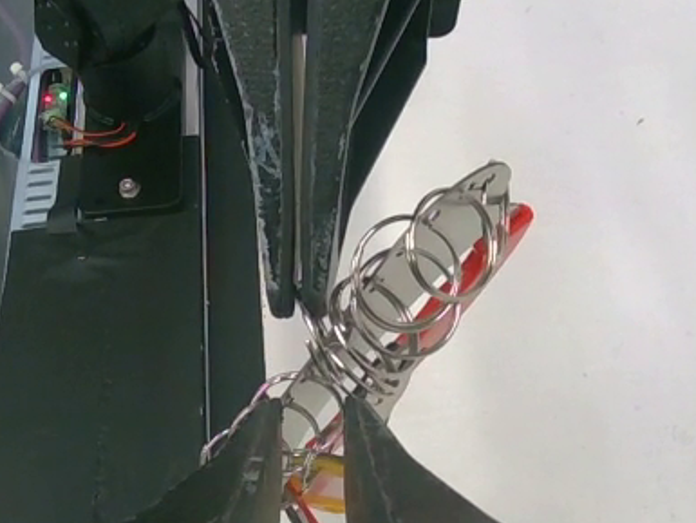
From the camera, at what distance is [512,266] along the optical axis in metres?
0.450

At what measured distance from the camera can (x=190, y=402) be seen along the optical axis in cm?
39.9

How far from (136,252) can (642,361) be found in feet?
1.045

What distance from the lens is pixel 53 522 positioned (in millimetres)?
360

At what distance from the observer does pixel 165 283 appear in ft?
1.449

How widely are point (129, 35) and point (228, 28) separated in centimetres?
32.1

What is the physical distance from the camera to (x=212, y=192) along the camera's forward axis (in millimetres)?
484

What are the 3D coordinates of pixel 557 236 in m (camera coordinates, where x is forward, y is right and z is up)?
(0.463, 0.134, 0.015)

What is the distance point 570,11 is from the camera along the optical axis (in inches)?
22.65

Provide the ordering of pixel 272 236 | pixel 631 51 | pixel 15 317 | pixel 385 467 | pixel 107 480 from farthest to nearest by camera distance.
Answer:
pixel 631 51, pixel 15 317, pixel 107 480, pixel 272 236, pixel 385 467

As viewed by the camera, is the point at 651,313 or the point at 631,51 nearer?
the point at 651,313

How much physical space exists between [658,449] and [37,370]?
1.184 ft

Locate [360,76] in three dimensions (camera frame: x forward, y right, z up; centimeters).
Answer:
(13.8, 0.2, 3.4)

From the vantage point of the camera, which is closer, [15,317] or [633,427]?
[633,427]

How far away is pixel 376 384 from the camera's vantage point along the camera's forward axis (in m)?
0.166

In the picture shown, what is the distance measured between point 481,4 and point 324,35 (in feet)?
1.591

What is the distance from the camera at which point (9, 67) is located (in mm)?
546

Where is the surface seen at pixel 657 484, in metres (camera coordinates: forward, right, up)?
(0.377, 0.168, -0.121)

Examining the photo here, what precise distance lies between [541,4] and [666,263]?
243 mm

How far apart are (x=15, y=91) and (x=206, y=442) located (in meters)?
0.319

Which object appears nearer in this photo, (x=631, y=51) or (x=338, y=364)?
(x=338, y=364)

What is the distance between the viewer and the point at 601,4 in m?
0.580

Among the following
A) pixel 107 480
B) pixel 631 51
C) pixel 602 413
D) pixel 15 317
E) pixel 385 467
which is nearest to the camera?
pixel 385 467
